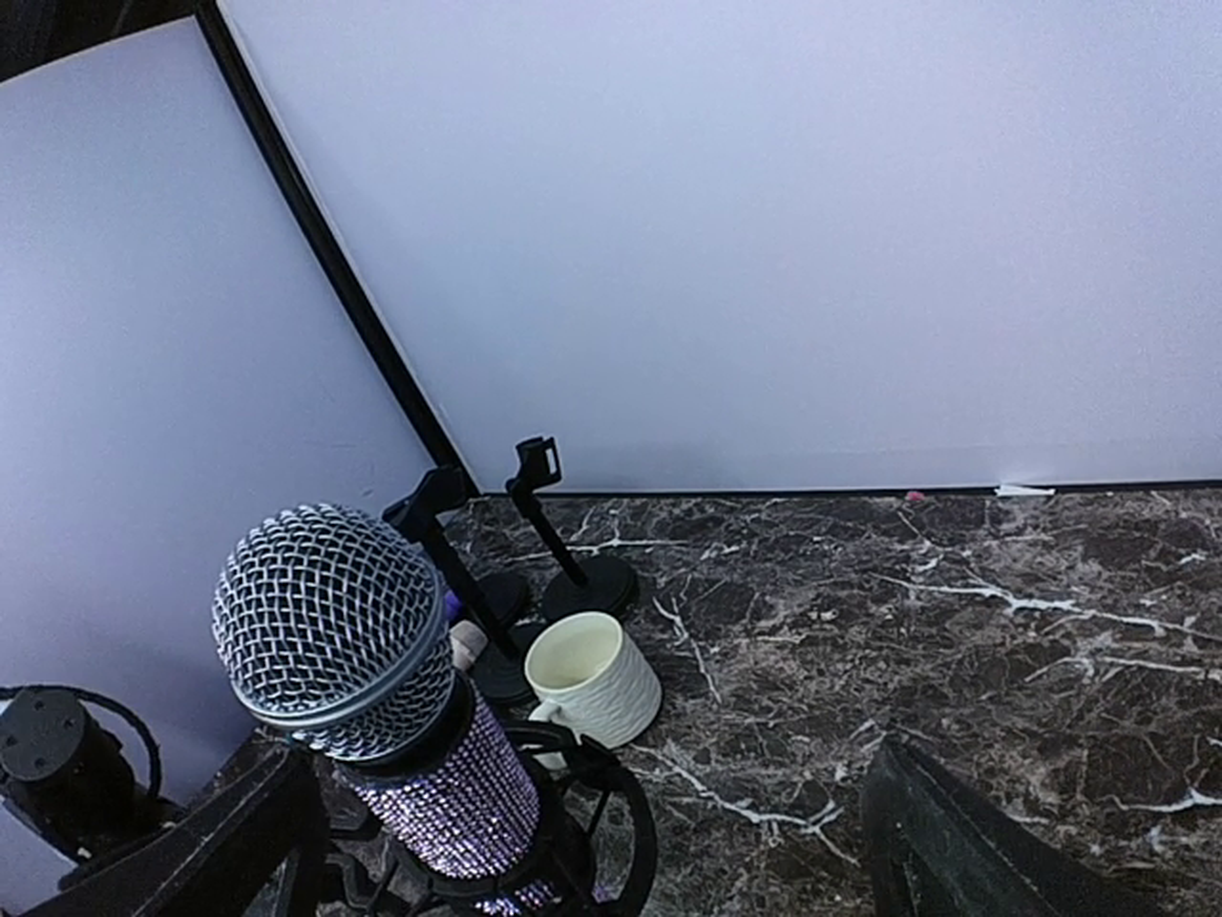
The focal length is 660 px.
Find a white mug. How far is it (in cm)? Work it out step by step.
Location: (579, 654)
Opposite edges: (528, 651), (660, 701)
Size in pixels = √((660 - 528)² + (701 - 651)²) = 141 px
True size ≈ 12.3 cm
Depth = focal length × true size / size in pixels = 660 × 12.3 / 141 = 57.6 cm
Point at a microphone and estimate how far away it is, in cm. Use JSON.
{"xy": [329, 610], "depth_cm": 11.9}
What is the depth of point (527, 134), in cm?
64.9
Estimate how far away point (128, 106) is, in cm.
66.7
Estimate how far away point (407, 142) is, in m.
0.736
